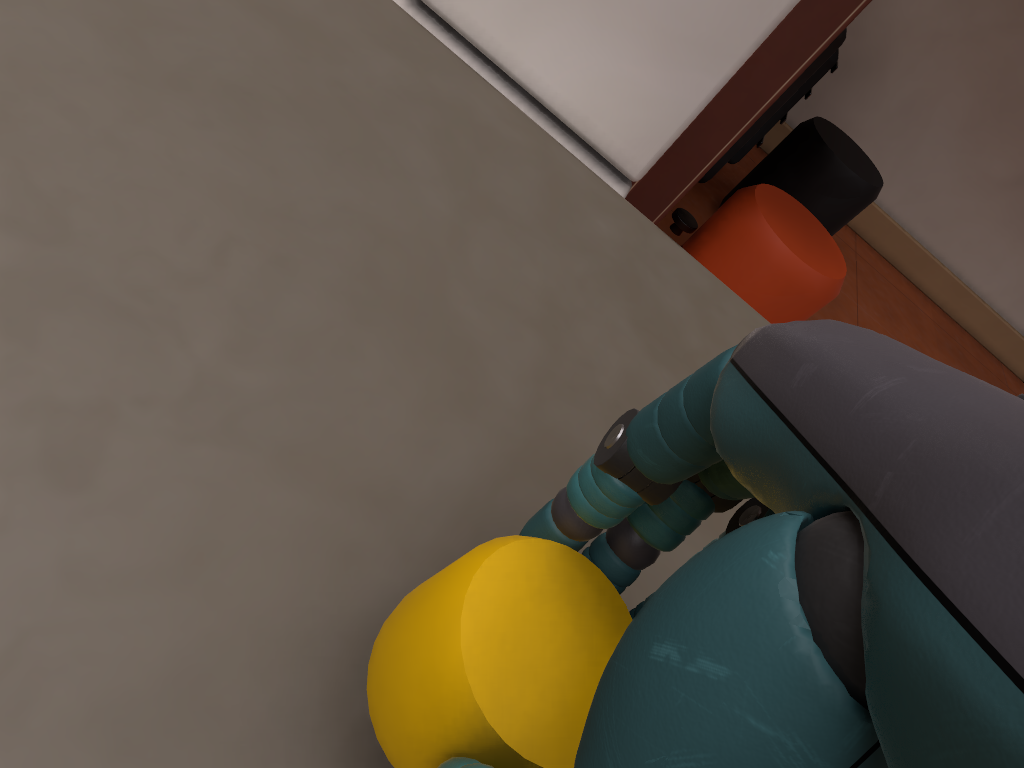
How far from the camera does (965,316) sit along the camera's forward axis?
326.3 centimetres

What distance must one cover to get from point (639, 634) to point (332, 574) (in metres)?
0.15

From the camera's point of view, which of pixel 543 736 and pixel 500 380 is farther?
pixel 500 380

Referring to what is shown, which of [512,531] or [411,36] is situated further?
[411,36]

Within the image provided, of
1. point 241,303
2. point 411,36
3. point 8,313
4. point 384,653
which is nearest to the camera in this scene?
point 384,653

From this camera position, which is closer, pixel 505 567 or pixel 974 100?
pixel 505 567

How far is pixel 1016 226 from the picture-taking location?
3.01m

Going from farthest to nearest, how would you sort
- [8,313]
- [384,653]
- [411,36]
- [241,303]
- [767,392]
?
[411,36] > [241,303] > [8,313] > [384,653] > [767,392]

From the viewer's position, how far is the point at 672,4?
93.8 centimetres

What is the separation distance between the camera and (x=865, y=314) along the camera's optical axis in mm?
2739

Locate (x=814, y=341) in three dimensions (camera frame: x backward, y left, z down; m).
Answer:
(-0.108, -0.044, -0.006)

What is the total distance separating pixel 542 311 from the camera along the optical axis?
0.36m

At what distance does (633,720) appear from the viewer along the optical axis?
8.4 cm

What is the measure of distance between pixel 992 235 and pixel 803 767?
3625 mm

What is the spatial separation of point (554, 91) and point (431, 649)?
1.02 meters

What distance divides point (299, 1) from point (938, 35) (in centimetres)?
308.4

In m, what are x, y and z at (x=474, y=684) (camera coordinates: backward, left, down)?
(-0.143, 0.007, 0.058)

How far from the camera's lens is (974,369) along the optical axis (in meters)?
3.07

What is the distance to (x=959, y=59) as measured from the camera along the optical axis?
2757mm

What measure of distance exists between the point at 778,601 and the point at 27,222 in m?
0.25

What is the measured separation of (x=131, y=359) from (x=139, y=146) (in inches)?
3.85

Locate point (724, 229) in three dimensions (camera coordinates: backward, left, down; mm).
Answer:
(-1689, -484, -352)

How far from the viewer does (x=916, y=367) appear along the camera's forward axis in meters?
0.09
